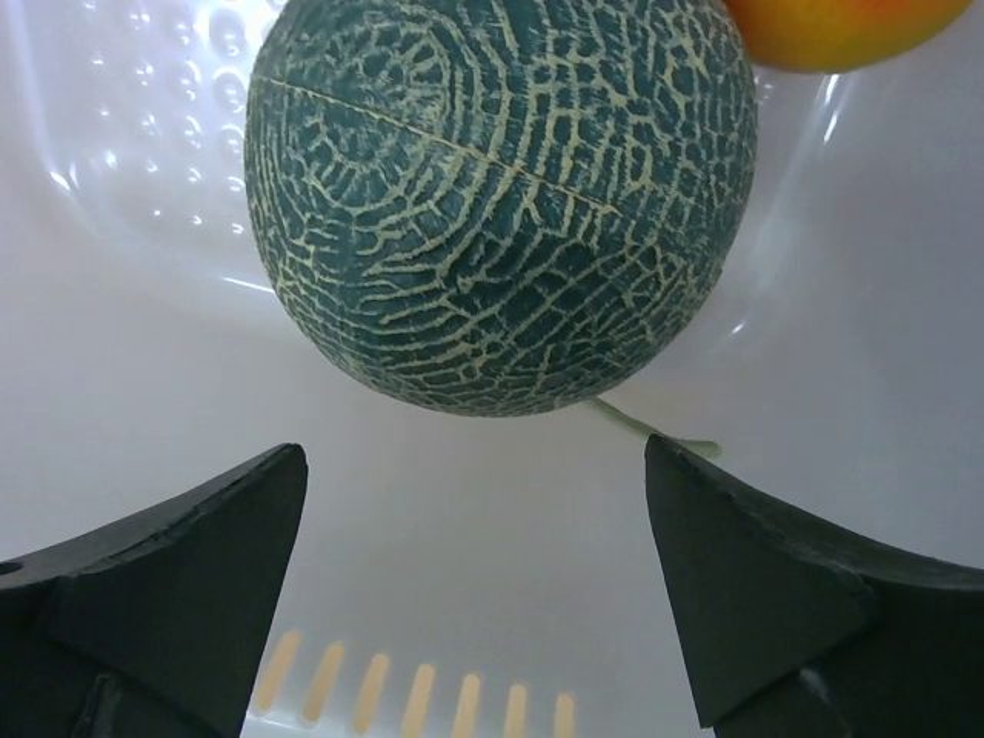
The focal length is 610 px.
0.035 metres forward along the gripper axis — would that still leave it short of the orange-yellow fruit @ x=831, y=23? Yes
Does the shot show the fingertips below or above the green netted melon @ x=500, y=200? Below
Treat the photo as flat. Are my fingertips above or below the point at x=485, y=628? Above
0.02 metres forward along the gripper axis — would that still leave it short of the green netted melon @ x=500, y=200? No
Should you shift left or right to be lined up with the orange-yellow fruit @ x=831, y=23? Right
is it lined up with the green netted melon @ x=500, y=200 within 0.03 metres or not No
